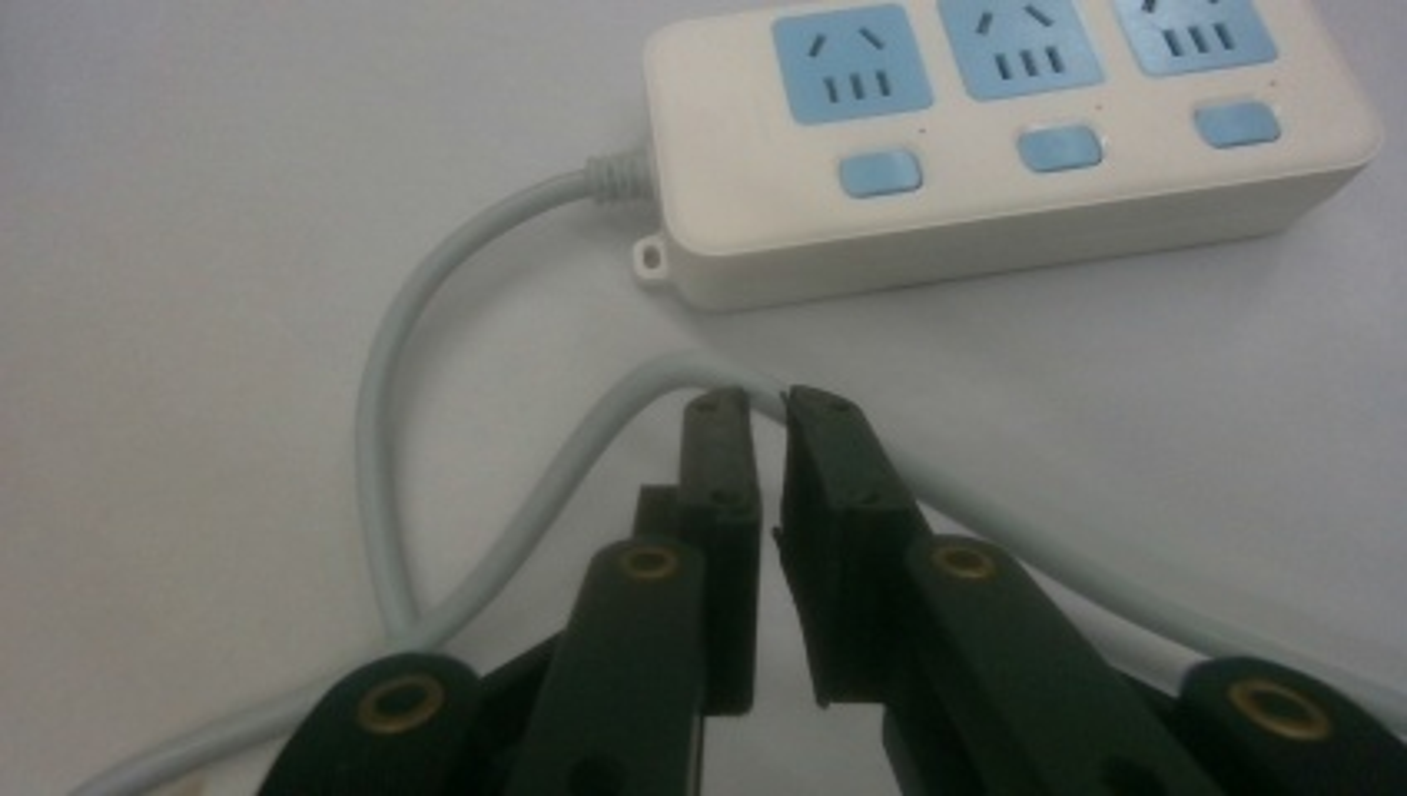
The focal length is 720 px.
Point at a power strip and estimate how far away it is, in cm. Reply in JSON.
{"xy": [1013, 150], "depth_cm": 16.4}
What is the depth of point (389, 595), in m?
0.160
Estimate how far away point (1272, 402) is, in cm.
17.3
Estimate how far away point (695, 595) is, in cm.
6.6
